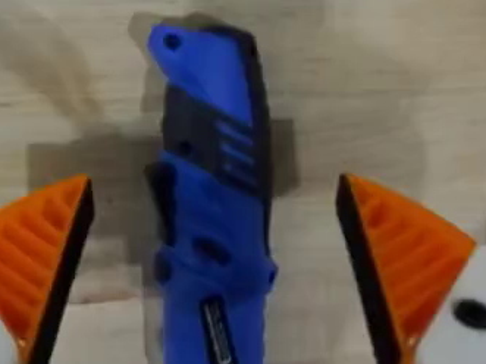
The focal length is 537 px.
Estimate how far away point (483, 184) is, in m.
0.279
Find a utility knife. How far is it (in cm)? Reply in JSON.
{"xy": [213, 267], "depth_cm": 22.3}
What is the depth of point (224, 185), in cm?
21.8
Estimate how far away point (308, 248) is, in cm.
27.2
